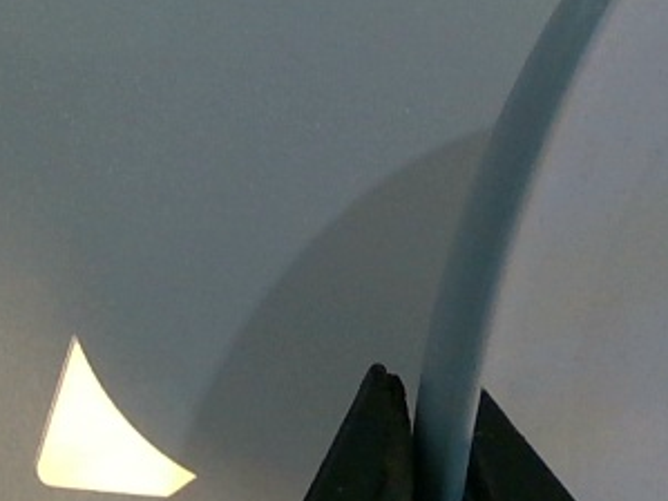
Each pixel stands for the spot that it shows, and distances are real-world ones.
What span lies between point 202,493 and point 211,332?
1.29 inches

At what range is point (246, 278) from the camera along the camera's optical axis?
0.579 feet

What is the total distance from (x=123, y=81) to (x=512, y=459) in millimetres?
107

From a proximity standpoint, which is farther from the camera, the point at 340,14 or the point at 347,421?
the point at 340,14

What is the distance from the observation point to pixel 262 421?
0.183 meters

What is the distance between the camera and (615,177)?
0.405 feet

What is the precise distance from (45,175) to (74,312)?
0.083ft

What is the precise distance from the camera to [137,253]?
0.543ft

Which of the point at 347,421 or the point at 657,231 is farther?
the point at 657,231

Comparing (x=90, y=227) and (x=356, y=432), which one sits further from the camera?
(x=90, y=227)

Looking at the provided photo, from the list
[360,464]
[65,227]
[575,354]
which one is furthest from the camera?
[65,227]

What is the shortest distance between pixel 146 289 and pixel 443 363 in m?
0.092

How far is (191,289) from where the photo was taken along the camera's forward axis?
171mm

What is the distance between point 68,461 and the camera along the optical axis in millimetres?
166

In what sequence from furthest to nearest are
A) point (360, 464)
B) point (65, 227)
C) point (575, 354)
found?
point (65, 227)
point (575, 354)
point (360, 464)

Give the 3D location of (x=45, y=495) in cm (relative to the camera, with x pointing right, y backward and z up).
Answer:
(-5.3, -16.5, -4.5)

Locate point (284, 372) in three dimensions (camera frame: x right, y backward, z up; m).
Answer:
(-0.010, -0.183, -0.025)

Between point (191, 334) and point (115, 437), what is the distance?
0.024 meters

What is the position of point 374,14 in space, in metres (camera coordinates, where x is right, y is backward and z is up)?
(0.008, -0.182, 0.049)

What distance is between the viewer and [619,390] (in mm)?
130

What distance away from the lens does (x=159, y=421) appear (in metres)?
0.173

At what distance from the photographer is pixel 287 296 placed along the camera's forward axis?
18.1 centimetres
